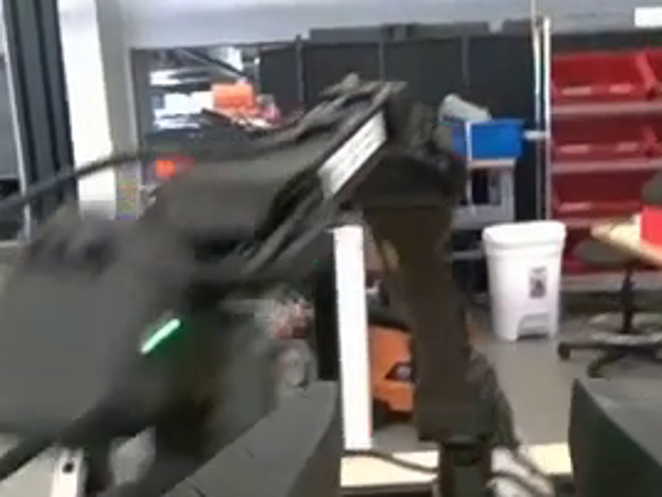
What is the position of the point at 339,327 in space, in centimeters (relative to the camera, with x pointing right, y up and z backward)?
(3.2, -25.6, -258.3)

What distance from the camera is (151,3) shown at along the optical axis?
5167 mm

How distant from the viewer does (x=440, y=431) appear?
734mm

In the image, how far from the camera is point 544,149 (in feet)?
13.658

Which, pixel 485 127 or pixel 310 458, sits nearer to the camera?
pixel 310 458

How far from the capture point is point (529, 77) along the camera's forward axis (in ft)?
14.496

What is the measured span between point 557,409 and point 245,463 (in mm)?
3222

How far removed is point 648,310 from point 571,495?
3280 millimetres

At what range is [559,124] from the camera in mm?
4152

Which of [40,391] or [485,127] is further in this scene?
[485,127]

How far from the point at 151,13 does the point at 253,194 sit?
16.964ft

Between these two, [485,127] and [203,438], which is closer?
[203,438]

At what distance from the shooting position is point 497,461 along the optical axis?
31.24 inches

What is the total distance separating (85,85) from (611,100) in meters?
3.249

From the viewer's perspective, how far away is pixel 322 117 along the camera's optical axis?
1.472 feet

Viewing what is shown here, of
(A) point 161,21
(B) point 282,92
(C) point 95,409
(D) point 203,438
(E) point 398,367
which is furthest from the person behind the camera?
(A) point 161,21

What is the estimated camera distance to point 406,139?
52.2 centimetres

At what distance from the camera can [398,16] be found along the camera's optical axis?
16.383 feet

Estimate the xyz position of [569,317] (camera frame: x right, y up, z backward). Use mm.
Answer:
(1199, -349, -3952)

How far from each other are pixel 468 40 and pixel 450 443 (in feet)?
13.200

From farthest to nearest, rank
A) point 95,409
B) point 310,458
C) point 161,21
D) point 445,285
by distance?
1. point 161,21
2. point 445,285
3. point 95,409
4. point 310,458

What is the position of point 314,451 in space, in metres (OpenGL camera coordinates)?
(-0.002, -0.021, -0.082)
